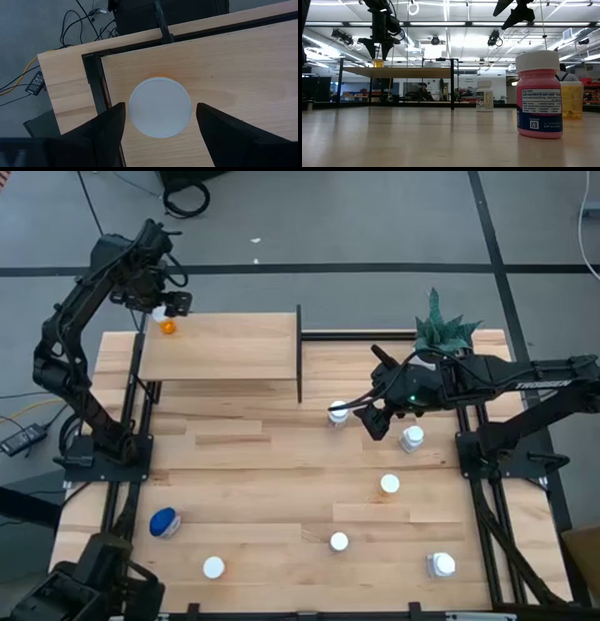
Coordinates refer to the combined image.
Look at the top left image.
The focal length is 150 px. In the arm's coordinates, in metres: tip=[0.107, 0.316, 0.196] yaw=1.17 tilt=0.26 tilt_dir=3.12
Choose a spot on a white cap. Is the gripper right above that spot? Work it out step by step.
White cap: at (160, 100)
Spot straight below the gripper: (163, 111)
Offset right in the image ≈ -0.002 m
Offset up in the image ≈ 0.011 m
Image right, in the arm's axes = (cos(yaw), sin(yaw)) = (cos(1.17), sin(1.17)) = (0.390, 0.921)
Image up, in the arm's axes = (-sin(yaw), cos(yaw)) = (-0.921, 0.390)
Move = offset right × image right + offset up × image up = -0.002 × (0.390, 0.921) + 0.011 × (-0.921, 0.390) = (-0.011, 0.002) m
Goal = tip + move = (0.107, 0.316) + (-0.011, 0.002) = (0.096, 0.318) m
Distance to move = √((-0.011)² + 0.002²) = 0.011 m
Lined up (within 0.02 m)? 0.011 < 0.02, so yes
